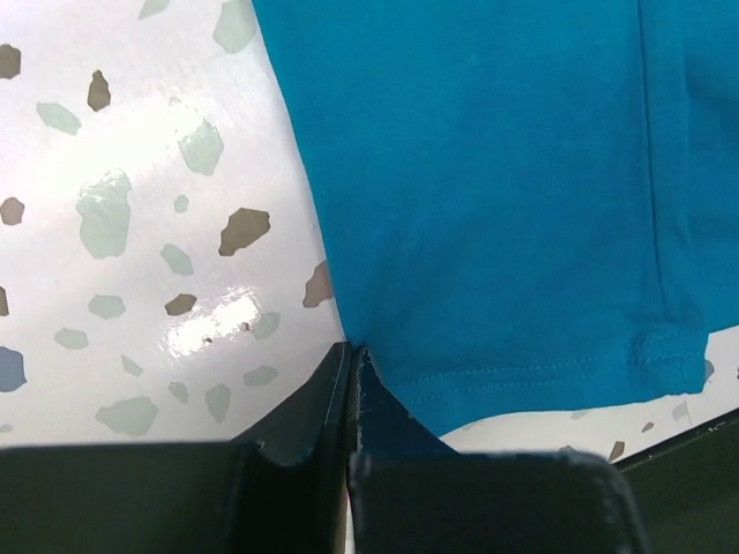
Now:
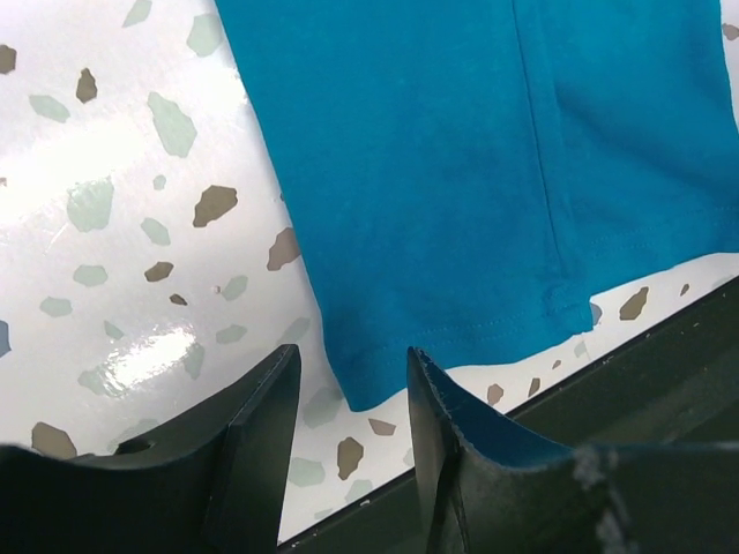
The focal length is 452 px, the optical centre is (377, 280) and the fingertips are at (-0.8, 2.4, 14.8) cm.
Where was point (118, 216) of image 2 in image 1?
[135, 242]
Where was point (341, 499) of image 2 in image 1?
out of view
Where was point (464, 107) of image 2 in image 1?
[554, 97]
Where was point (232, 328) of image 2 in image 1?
[262, 369]
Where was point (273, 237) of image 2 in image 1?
[310, 270]
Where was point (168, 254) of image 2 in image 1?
[190, 285]
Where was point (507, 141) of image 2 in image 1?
[607, 140]
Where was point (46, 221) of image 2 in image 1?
[58, 246]
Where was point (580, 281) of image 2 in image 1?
[689, 326]
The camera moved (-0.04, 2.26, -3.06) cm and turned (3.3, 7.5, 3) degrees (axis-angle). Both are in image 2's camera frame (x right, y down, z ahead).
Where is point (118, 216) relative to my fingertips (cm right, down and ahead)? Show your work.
In image 1: (135, 242)
Lens distortion: small
Without the rotation = (135, 242) rotated by (-3.3, -7.5, -3) degrees = (52, 281)
Shift in x = 52 - 118 = -66 px
Pixels from centre = 52 - 377 = -325 px
Depth = (focal length * move right - pixels from centre * move ahead) / shift = (452 * (-0.04) - (-325) * (-3.06)) / (-66) = (-18.08 - 994.5) / (-66) = -1012.58 / (-66) = 15.3 cm
Right of the camera = (x - centre x) * depth / focal length = (118 - 377) * 15.3 / 452 = -8.8 cm
Down from the camera = (y - centre y) * depth / focal length = (216 - 280) * 15.3 / 452 = -2.2 cm
Offset = (right, down, depth) - fingertips = (-8.8, -2.2, 15.3) - (-0.8, 2.4, 14.8) = (-8.0, -4.6, 0.5) cm
Would closing now pinch that exact spot? no
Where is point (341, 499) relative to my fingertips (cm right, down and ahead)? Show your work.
In image 1: out of view, so can't triangulate
Estimated depth ≈ 20.0 cm
Right of the camera = (x - centre x) * depth / focal length = (341 - 377) * 20.0 / 452 = -1.6 cm
Down from the camera = (y - centre y) * depth / focal length = (499 - 280) * 20.0 / 452 = 9.7 cm
Offset = (right, down, depth) - fingertips = (-1.6, 9.7, 20.0) - (-0.8, 2.4, 14.8) = (-0.8, 7.3, 5.2) cm
Would closing now pinch that exact spot? no
